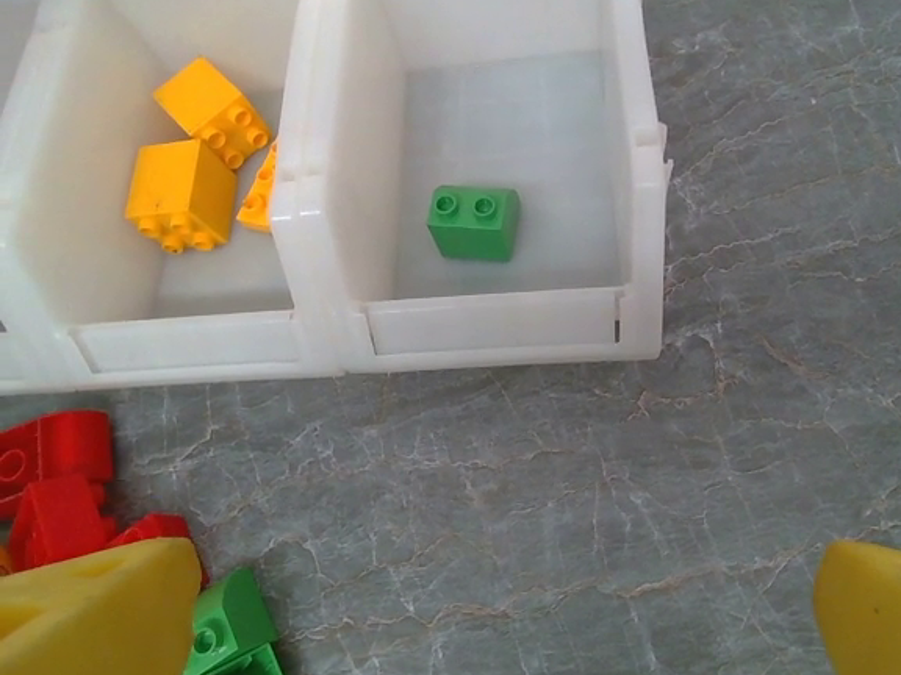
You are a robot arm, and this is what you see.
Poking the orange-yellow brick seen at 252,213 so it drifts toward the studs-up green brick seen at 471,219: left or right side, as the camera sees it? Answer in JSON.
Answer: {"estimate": "left"}
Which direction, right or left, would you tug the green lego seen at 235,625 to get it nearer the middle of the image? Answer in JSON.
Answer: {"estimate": "right"}
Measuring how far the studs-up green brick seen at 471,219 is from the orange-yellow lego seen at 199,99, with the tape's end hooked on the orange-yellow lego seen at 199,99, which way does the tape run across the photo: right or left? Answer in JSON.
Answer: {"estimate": "right"}
